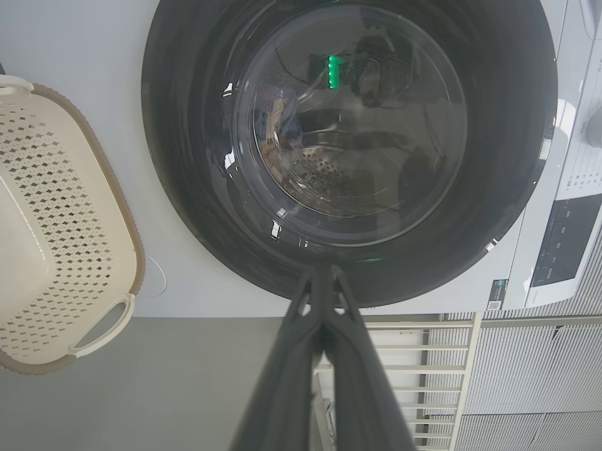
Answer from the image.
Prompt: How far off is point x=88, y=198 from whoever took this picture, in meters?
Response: around 0.438 meters

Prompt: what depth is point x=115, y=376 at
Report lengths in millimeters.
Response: around 571 millimeters

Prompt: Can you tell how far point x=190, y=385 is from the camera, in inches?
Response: around 31.4 inches

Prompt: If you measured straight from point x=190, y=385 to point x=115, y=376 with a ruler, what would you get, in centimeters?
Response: around 27.0 centimeters

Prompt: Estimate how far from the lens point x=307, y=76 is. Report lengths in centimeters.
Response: around 36.9 centimeters

